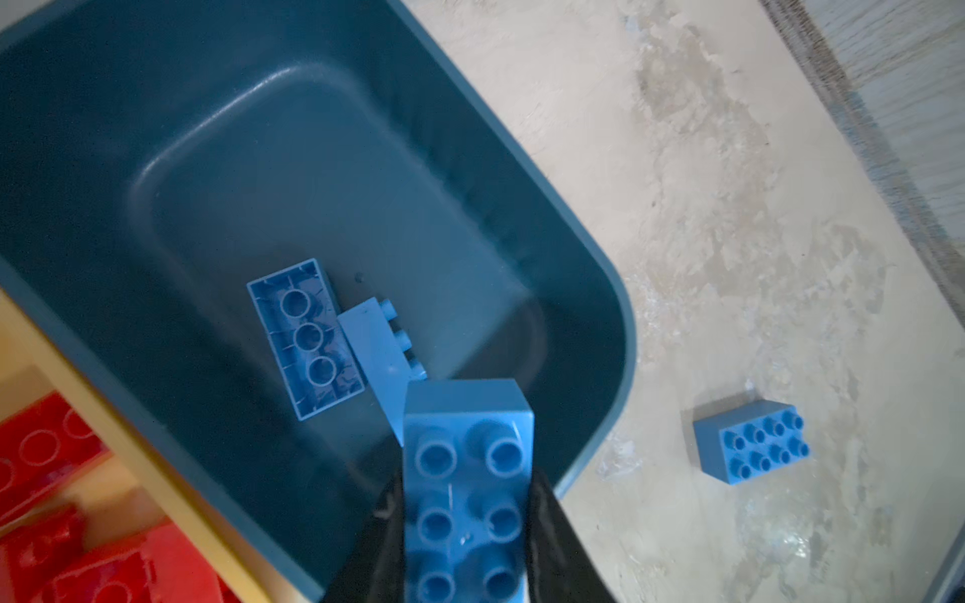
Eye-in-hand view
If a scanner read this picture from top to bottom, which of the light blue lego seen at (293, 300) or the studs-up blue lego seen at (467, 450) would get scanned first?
the light blue lego
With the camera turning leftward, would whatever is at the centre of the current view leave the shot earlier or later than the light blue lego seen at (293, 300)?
earlier
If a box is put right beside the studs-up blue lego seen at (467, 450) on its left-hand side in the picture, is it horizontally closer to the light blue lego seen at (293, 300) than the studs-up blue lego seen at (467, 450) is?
yes
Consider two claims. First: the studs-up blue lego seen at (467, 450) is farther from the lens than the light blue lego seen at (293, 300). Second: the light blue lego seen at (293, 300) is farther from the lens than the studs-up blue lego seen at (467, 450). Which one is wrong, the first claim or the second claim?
the first claim
